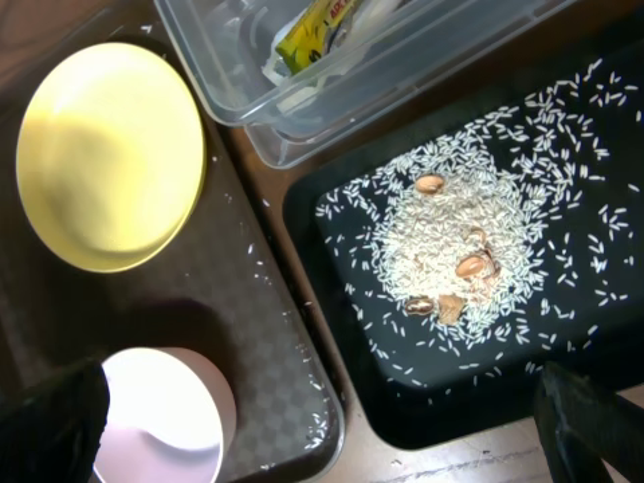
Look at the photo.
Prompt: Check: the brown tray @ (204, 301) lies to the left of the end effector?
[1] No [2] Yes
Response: [2] Yes

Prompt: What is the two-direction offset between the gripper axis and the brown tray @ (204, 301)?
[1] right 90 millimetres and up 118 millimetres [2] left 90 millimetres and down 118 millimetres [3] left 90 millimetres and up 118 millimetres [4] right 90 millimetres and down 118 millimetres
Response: [2] left 90 millimetres and down 118 millimetres

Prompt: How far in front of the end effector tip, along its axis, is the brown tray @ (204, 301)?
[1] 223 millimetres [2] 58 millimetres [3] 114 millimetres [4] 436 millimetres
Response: [1] 223 millimetres

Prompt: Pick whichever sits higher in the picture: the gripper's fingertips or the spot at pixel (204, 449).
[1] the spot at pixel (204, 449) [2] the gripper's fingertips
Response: [2] the gripper's fingertips

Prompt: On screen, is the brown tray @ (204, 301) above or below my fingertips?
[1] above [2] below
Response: [1] above

